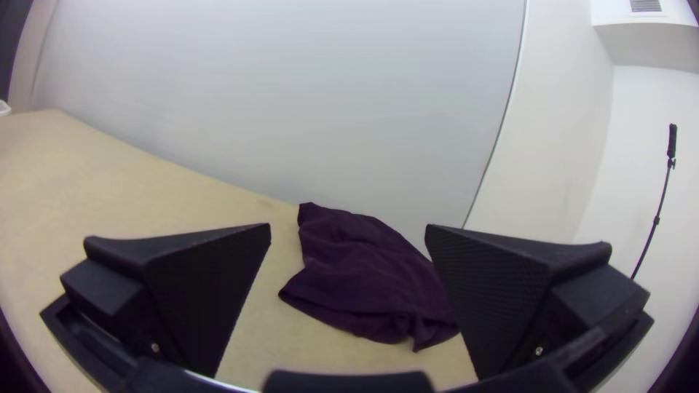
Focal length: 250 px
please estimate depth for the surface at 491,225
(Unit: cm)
Approximately 76.0 centimetres

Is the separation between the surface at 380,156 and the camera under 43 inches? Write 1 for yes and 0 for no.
1

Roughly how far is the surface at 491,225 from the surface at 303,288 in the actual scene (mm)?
Approximately 742 millimetres

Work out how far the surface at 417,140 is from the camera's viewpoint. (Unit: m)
Approximately 0.649 metres

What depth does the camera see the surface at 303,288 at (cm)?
Approximately 26.3 centimetres

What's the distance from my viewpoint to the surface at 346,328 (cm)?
Approximately 23.3 centimetres

